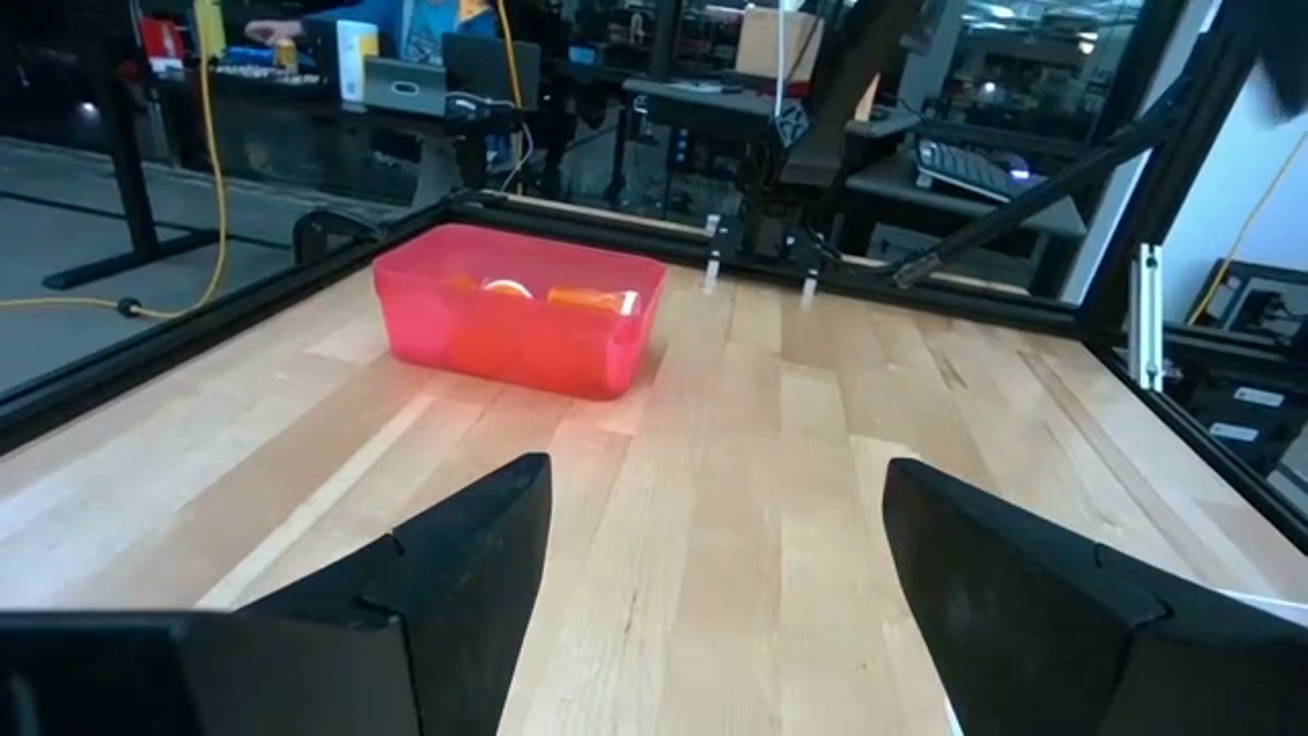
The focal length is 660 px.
How far into the scene is the red bin near (522, 336), counting from the camera? (in centimeters) -> 42.2 centimeters
How much is the width of the red bin near (522, 336)? (in centimeters) -> 18.0 centimeters
